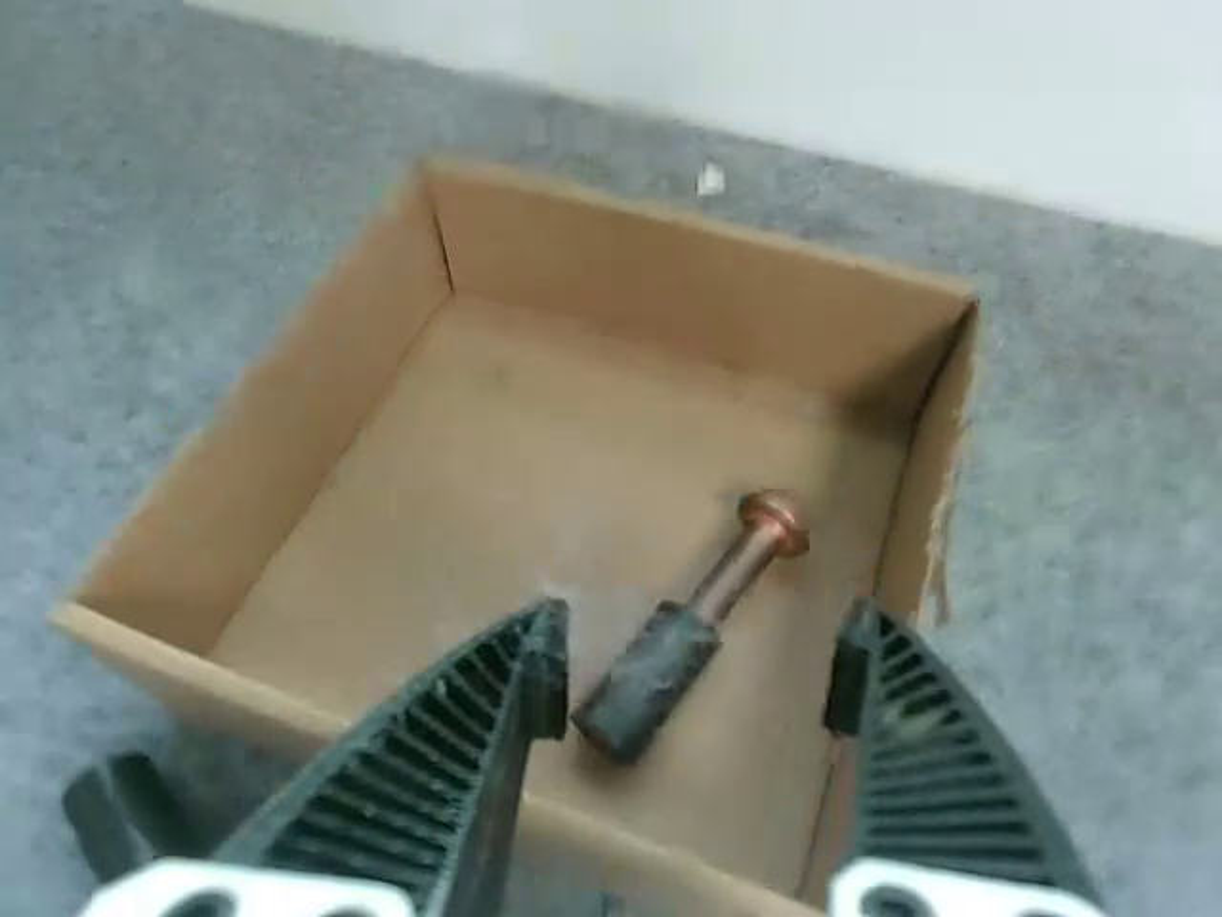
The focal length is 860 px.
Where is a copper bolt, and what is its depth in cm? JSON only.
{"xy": [770, 514], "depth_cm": 22.1}
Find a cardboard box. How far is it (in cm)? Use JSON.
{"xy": [527, 396], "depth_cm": 25.7}
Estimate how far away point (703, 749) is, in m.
0.199
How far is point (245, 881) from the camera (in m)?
0.071
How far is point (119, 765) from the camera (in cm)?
18.5
